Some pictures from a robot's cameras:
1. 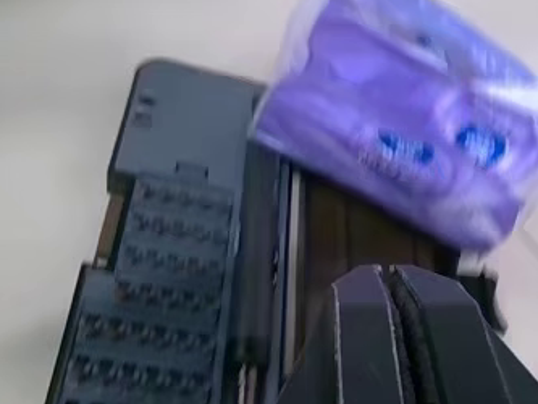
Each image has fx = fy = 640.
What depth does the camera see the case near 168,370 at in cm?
about 22.6 cm
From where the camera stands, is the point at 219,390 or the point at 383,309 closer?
the point at 383,309
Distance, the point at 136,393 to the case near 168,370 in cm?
about 1.4 cm
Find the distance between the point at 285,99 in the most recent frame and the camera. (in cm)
about 27.3 cm
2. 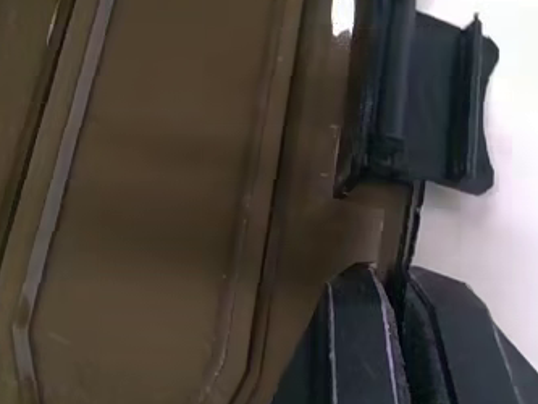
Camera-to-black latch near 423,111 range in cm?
about 10.9 cm
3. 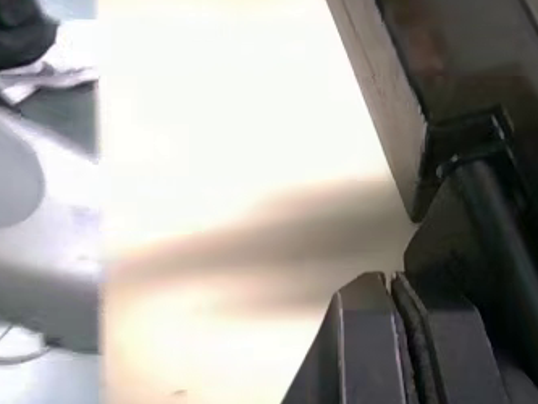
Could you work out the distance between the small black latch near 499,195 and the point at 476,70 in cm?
about 1.7 cm
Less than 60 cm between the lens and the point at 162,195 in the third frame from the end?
yes
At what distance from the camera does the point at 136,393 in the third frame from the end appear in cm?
about 21.8 cm
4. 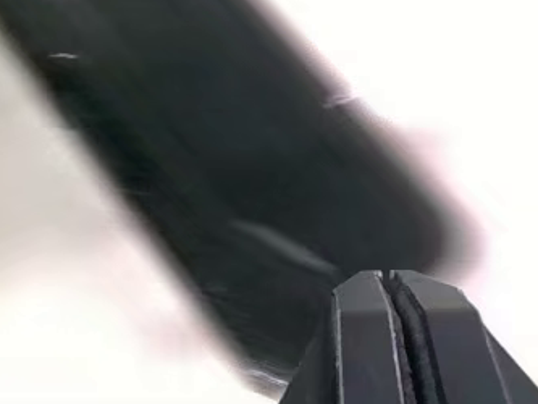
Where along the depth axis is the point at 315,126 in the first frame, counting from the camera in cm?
about 26.9 cm
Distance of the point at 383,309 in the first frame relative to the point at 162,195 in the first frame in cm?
about 21.5 cm
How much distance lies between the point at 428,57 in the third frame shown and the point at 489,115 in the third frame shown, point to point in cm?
about 1.2 cm
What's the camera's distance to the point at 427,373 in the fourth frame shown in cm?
about 6.6 cm
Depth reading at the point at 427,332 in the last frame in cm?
about 7.0 cm
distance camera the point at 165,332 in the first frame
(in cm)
about 23.6 cm
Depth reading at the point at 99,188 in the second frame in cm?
about 10.4 cm
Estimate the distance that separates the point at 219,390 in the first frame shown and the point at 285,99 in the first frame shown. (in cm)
about 12.3 cm
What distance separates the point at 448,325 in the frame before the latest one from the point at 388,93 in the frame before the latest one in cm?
about 3.7 cm
